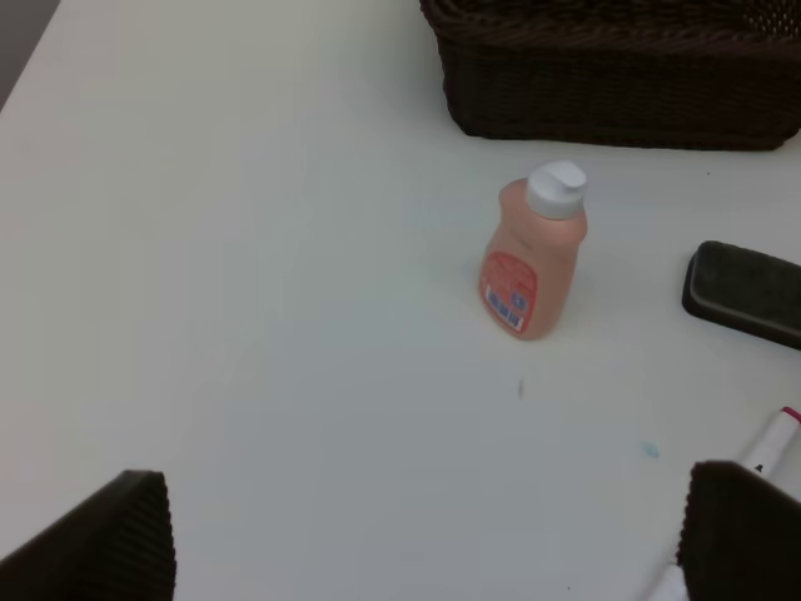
Taken left-right from the claw, the pink bottle at [536, 257] is located 2.4 in right.
The lateral correction needed for the dark grey eraser at [741, 291] is to the right.
Along where the gripper points, the separation between its tips and the pink bottle at [536, 257] is 9.5 in.
